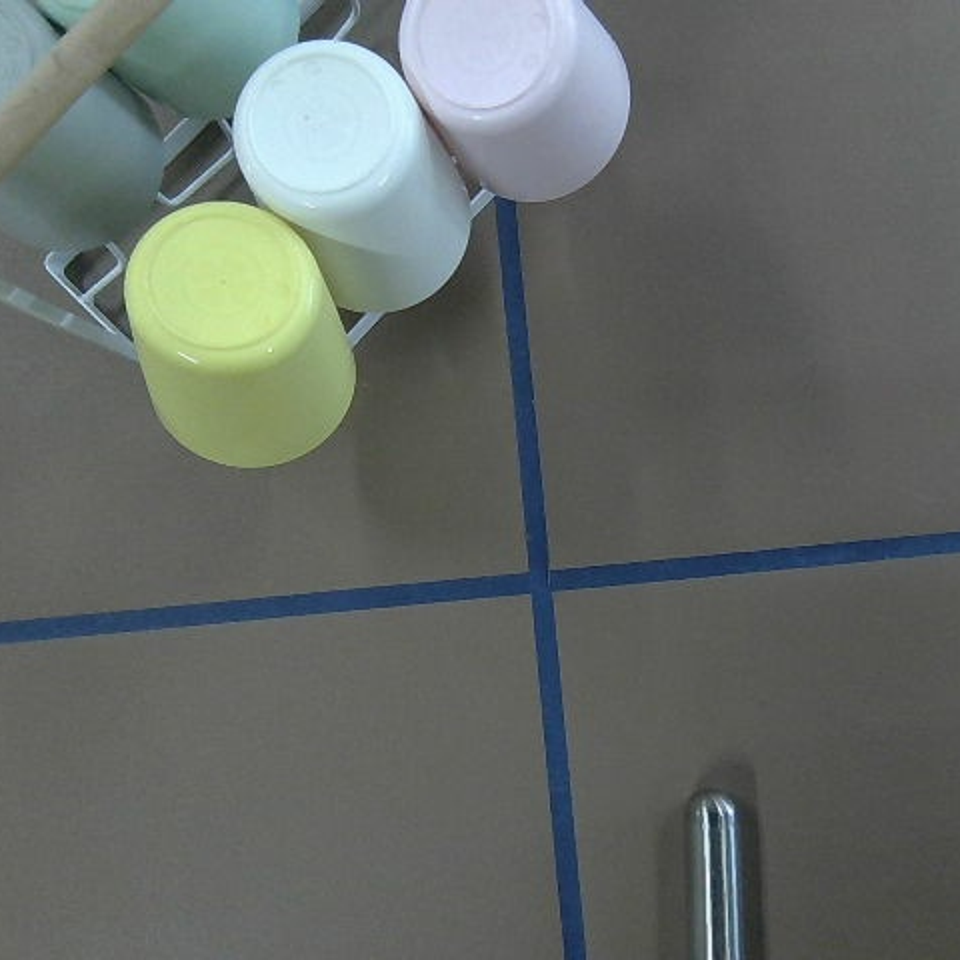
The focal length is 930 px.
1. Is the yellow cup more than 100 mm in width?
No.
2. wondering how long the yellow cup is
Roughly 95 mm.
